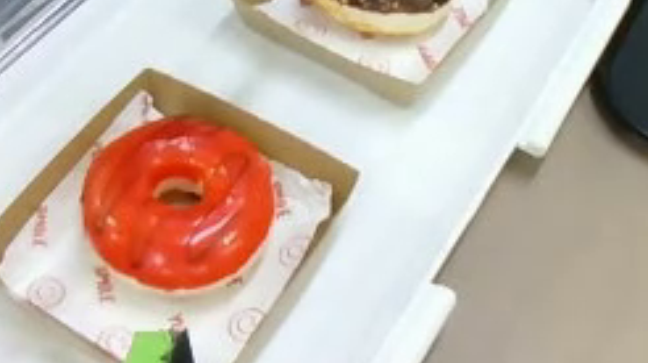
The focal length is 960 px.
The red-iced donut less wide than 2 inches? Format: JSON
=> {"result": false}
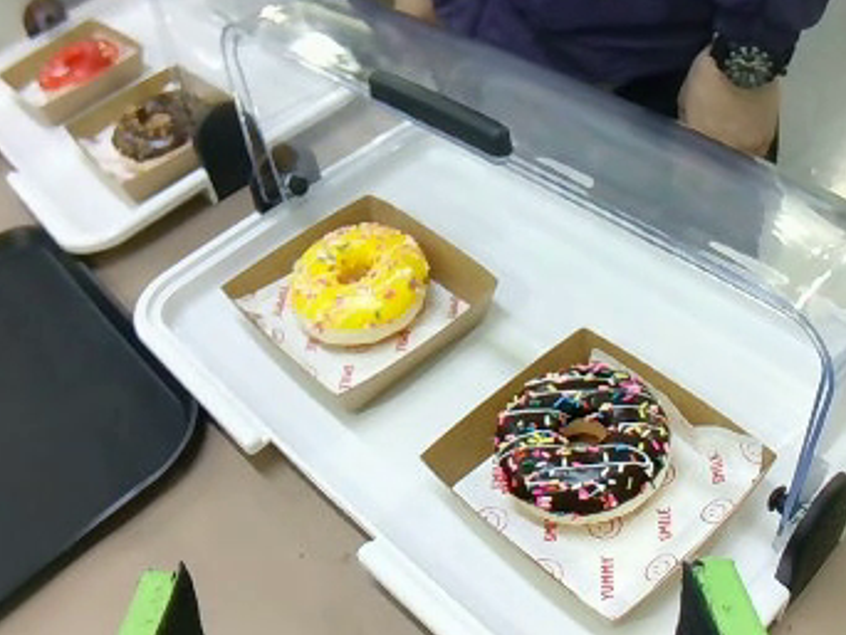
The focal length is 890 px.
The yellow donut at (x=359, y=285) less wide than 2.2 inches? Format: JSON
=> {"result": false}
